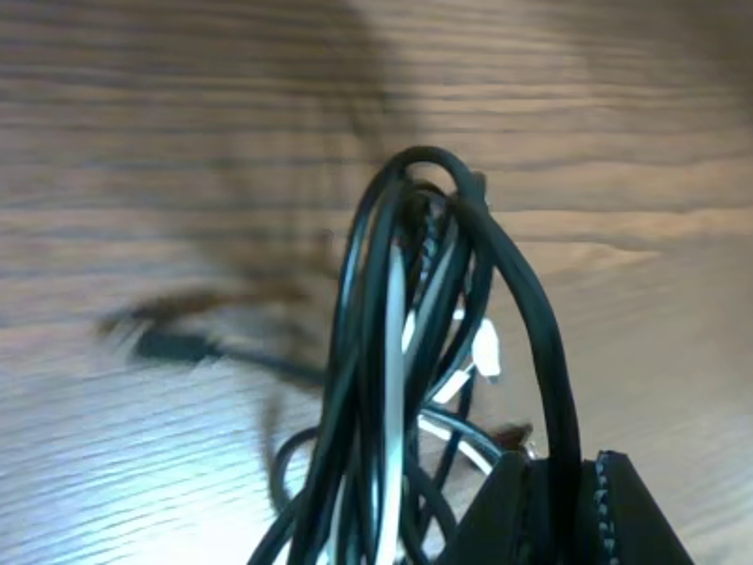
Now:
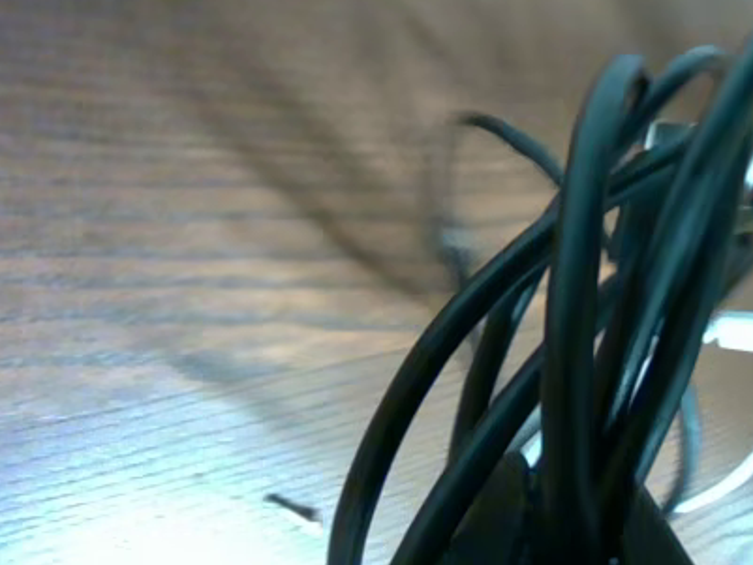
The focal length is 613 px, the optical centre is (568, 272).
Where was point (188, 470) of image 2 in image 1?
[217, 434]
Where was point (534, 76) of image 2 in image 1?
[560, 13]
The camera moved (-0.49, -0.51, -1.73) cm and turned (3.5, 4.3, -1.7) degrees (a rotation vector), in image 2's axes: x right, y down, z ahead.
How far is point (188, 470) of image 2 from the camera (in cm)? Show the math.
Same point in image 1: (217, 434)
Lens distortion: small
Corrected for the turn = (217, 434) rotated by (-3.5, -4.3, 1.7) degrees = (140, 472)
Parallax in x = 140 - 188 = -48 px
Pixels from centre = 140 - 568 = -428 px
Depth = (focal length · move right - pixels from centre · move ahead) / parallax = (613 · (-0.49) - (-428) · (-1.73)) / (-48) = (-300.37 - 740.44) / (-48) = -1040.81 / (-48) = 21.7 cm
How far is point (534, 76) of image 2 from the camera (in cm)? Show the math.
Same point in image 1: (560, 13)
Lens distortion: small
Corrected for the turn = (560, 13) rotated by (-3.5, -4.3, 1.7) degrees = (522, 55)
Parallax in y = 55 - 76 = -21 px
Pixels from centre = 55 - 272 = -217 px
Depth = (focal length · move down - pixels from centre · move ahead) / parallax = (613 · (-0.51) - (-217) · (-1.73)) / (-21) = (-312.63 - 375.41) / (-21) = -688.04 / (-21) = 32.8 cm
